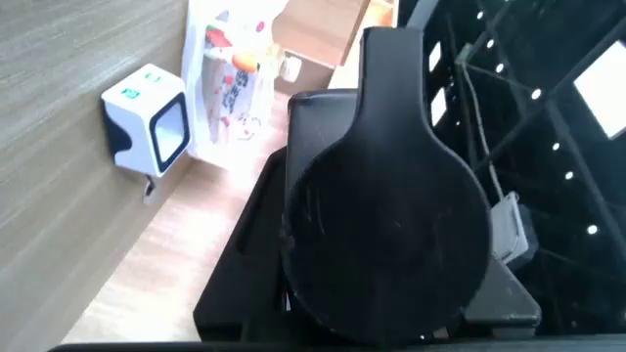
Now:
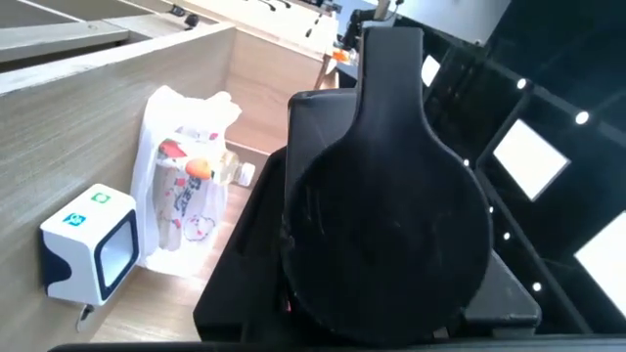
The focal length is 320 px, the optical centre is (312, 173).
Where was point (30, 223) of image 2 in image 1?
[92, 92]
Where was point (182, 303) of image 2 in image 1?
[231, 194]
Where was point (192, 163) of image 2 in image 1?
[238, 55]
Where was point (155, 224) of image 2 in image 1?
[205, 119]
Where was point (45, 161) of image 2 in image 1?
[99, 29]
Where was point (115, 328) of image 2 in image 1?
[175, 208]
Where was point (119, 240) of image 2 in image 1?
[171, 120]
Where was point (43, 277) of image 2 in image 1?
[110, 146]
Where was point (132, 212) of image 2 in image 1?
[182, 95]
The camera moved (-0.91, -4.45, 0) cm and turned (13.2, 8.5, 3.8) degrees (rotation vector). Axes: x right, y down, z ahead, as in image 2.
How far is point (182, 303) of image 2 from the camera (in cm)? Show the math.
Same point in image 1: (231, 194)
Lens distortion: small
With the camera's turn undone = (231, 194) rotated by (-13.2, -8.5, -3.8) degrees = (177, 281)
Disparity in y = 281 - 303 = -22 px
Pixels from centre = 281 - 173 = 108 px
Depth = (focal length · move down - pixels from centre · move ahead) / disparity = (320 · (-4.45) - 108 · 0) / (-22) = (-1424 - 0) / (-22) = -1424 / (-22) = 64.7 cm
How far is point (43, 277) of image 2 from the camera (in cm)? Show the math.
Same point in image 1: (110, 146)
Lens distortion: small
With the camera's turn undone = (110, 146) rotated by (-13.2, -8.5, -3.8) degrees = (34, 238)
Disparity in y = 238 - 277 = -39 px
Pixels from centre = 238 - 173 = 65 px
Depth = (focal length · move down - pixels from centre · move ahead) / disparity = (320 · (-4.45) - 65 · 0) / (-39) = (-1424 - 0) / (-39) = -1424 / (-39) = 36.5 cm
